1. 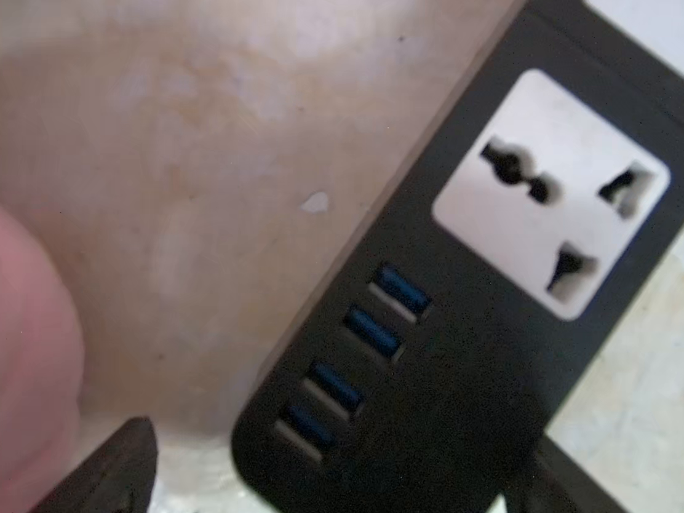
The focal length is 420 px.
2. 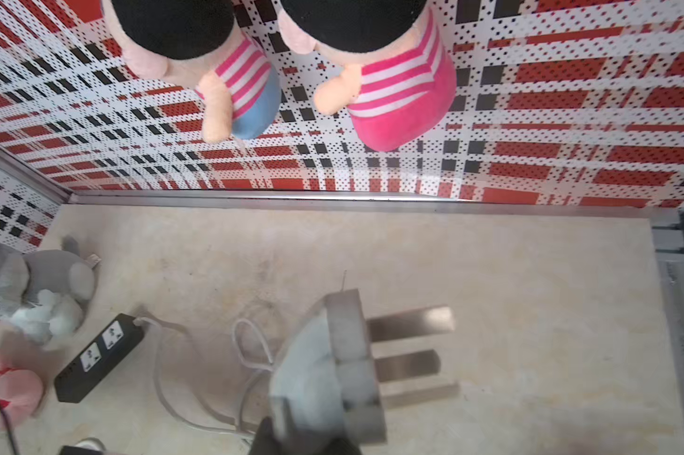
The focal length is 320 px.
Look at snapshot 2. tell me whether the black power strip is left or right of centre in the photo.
Left
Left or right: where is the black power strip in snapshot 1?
Right
